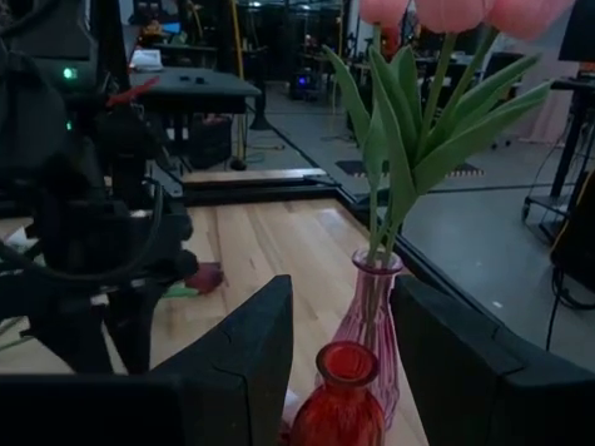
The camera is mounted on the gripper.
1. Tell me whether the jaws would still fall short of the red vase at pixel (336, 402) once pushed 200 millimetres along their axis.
no
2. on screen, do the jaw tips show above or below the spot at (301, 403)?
above
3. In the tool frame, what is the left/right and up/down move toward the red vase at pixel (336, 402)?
6 millimetres to the right and 126 millimetres down
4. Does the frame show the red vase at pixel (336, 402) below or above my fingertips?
below
